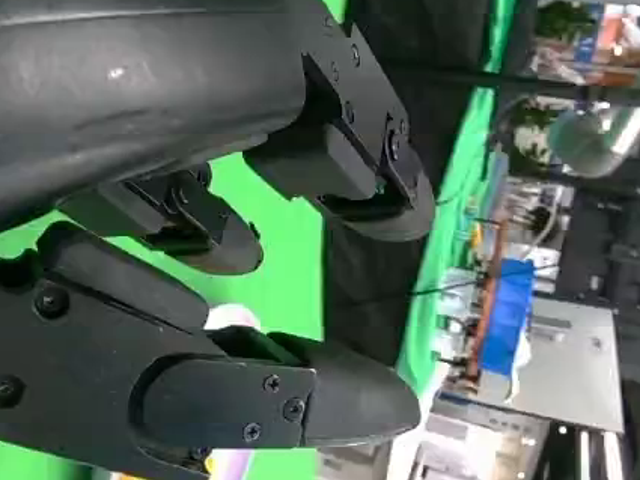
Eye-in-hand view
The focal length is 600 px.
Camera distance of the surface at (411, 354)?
~120.9 cm
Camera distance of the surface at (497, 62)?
~102.9 cm
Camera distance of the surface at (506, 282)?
~123.1 cm
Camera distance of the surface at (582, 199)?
~263.7 cm
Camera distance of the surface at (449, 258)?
~115.5 cm
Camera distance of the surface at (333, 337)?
~127.5 cm
